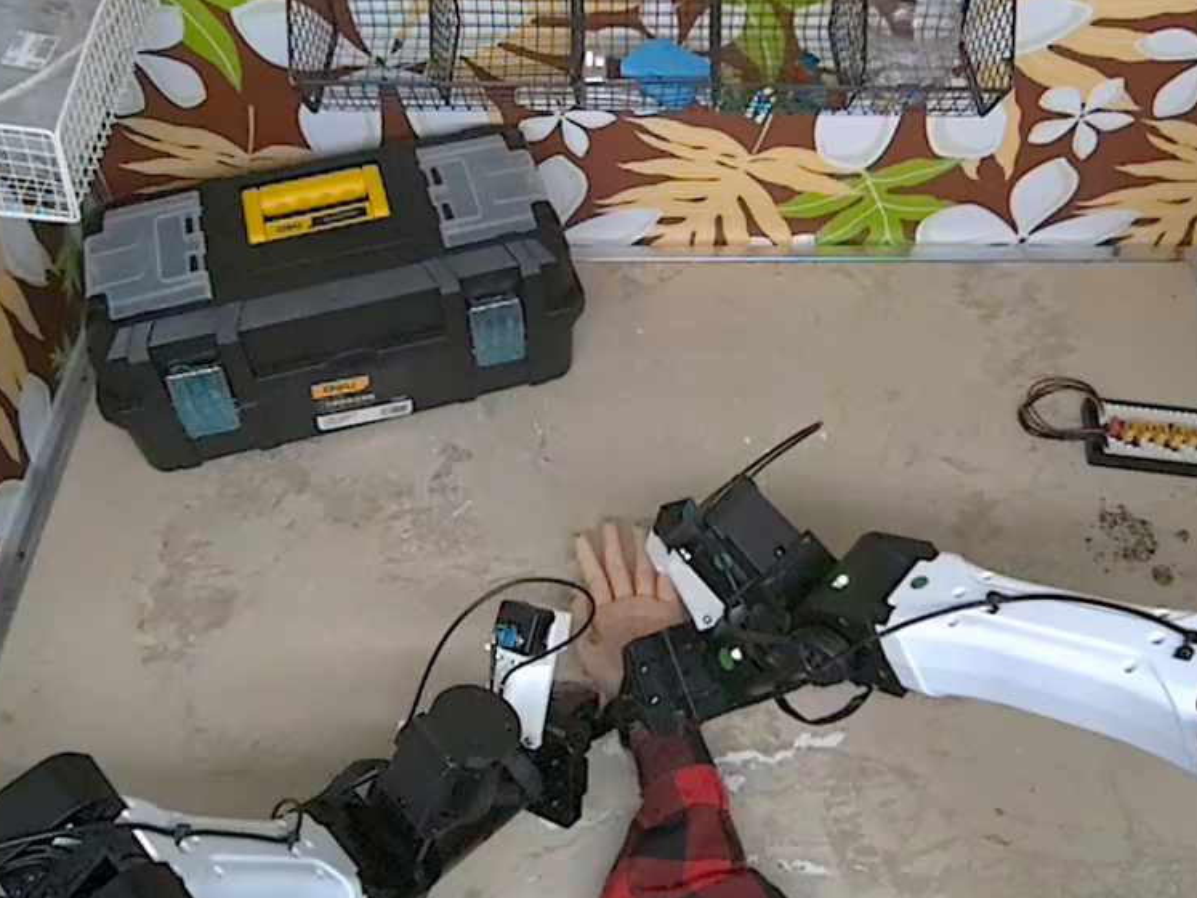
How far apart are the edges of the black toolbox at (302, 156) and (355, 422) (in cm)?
24.3
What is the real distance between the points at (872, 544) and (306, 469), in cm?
58.3
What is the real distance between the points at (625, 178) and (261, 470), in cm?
45.7
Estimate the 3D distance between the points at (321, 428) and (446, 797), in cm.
46.7
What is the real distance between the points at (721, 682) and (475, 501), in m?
0.341
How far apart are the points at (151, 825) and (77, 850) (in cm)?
3.0
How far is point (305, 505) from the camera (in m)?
1.043
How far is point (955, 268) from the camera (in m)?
1.229
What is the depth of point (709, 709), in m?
0.777
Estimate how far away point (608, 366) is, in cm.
115.1
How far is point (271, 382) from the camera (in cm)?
98.5
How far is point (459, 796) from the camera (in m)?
0.683
